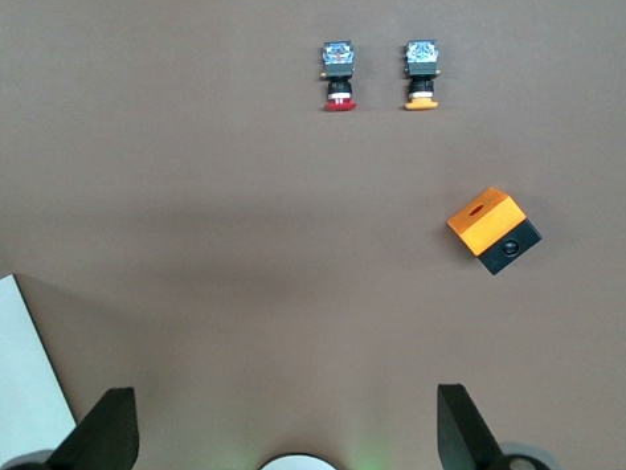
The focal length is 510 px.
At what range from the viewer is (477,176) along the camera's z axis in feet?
2.10

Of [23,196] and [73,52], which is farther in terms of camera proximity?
[23,196]

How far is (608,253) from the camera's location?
0.65 metres

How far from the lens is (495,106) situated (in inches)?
24.26

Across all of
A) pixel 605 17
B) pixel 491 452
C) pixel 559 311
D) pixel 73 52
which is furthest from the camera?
pixel 559 311

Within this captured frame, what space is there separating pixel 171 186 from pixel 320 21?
279 millimetres

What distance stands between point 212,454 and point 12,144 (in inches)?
20.02

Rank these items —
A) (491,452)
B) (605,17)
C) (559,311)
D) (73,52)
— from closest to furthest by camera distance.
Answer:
(491,452)
(605,17)
(73,52)
(559,311)

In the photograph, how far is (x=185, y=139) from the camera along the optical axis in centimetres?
64.8

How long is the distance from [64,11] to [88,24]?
0.108 feet

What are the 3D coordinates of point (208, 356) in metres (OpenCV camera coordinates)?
(-0.145, 0.168, 0.720)

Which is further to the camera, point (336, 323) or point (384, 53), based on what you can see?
point (336, 323)

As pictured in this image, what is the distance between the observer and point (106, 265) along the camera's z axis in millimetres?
695

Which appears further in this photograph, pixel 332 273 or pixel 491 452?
pixel 332 273

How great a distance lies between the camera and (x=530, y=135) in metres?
0.62

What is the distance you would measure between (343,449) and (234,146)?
0.45 m

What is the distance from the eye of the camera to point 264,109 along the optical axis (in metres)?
0.63

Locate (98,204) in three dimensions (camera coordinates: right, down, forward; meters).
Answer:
(-0.282, -0.040, 0.675)

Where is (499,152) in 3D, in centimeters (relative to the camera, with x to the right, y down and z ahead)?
(23.3, -10.3, 62.9)

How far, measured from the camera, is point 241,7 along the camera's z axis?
1.983 ft

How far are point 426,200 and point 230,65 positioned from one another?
0.30 m

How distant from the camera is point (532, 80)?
606 millimetres

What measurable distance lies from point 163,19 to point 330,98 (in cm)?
22.7
